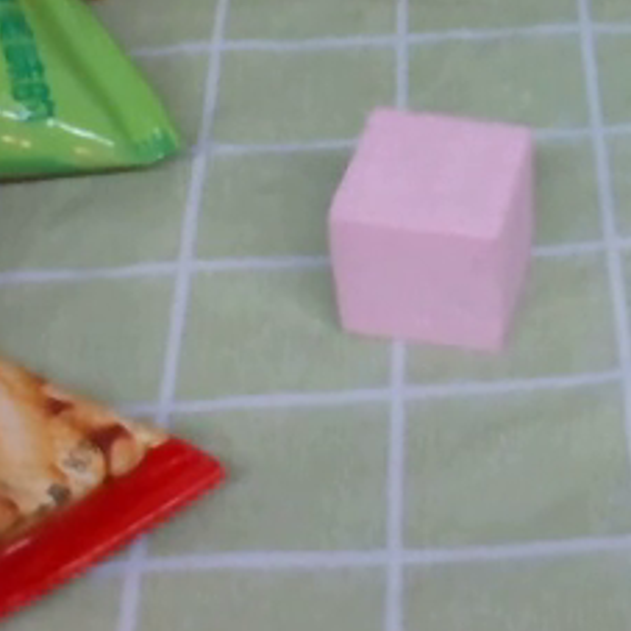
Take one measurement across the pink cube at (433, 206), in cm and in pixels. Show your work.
Physical size ~ 4.9 cm
Endpoints: (417, 339), (444, 118)
Apparent size = sqrt((444 - 417)**2 + (339 - 118)**2) = 223 px
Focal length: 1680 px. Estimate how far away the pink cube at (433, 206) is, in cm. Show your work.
Depth = focal length * physical size / apparent size = 1680 * 4.9 / 223 = 36.9 cm
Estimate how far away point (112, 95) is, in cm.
40.0
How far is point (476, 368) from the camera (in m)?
0.36
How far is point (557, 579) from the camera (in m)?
0.33
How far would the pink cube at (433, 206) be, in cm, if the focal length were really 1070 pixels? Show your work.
Depth = focal length * physical size / apparent size = 1070 * 4.9 / 223 = 23.5 cm
